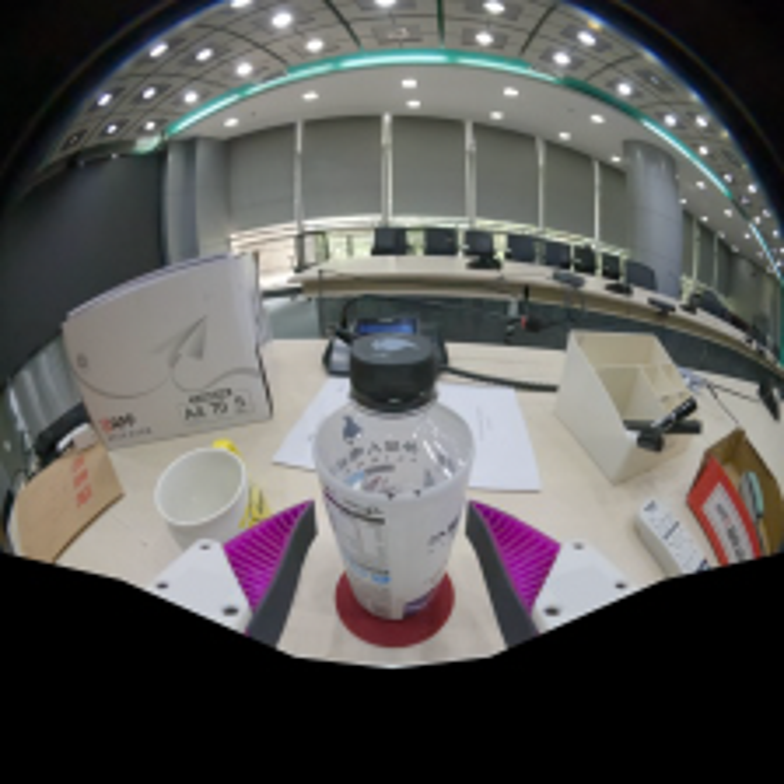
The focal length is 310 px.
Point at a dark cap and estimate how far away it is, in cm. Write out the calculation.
Location: (393, 372)
Edges: (351, 372), (435, 372)
Size in the image = 435 - 351 = 84 px
Real size ≈ 2.9 cm
Distance from the camera = focal length * real size / size in the image = 310 * 2.9 / 84 = 10.7 cm
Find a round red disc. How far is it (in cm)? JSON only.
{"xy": [383, 631], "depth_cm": 16.5}
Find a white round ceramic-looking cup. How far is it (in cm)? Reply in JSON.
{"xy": [201, 495], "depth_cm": 21.4}
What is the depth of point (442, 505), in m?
0.108
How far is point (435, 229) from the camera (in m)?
3.985
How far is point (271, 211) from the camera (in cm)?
397.2
